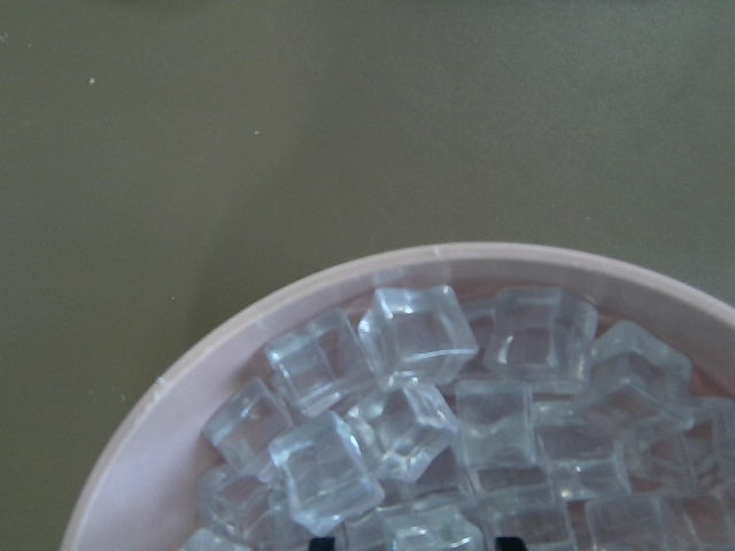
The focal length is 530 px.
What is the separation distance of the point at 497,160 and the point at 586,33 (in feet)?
0.197

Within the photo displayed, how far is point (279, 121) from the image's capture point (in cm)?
22.0

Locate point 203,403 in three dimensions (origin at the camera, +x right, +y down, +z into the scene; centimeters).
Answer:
(-4.5, 3.5, 14.4)

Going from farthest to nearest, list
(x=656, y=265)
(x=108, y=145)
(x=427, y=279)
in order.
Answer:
1. (x=108, y=145)
2. (x=656, y=265)
3. (x=427, y=279)

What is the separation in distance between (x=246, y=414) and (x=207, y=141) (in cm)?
12.4

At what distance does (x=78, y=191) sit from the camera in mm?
229

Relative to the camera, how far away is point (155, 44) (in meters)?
0.225

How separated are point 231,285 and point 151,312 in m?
0.037

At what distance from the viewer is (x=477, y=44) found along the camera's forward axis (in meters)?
0.213

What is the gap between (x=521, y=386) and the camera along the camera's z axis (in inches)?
5.76

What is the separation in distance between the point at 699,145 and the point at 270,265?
17.6cm

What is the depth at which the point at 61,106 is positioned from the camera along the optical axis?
0.752ft

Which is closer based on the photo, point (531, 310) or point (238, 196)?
point (531, 310)

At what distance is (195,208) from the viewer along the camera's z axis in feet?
0.734

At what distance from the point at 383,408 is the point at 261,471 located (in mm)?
42

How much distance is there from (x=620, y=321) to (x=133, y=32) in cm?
22.0

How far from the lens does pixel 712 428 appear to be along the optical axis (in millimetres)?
141

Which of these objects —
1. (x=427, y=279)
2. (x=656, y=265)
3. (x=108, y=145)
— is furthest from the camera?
(x=108, y=145)

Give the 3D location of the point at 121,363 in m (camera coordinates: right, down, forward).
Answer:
(-0.106, 0.038, 0.227)

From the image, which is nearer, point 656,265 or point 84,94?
point 656,265

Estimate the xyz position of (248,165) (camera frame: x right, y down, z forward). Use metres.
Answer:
(-0.050, -0.045, 0.222)

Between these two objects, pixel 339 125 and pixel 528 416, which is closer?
pixel 528 416

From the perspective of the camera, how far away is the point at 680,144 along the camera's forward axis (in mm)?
206
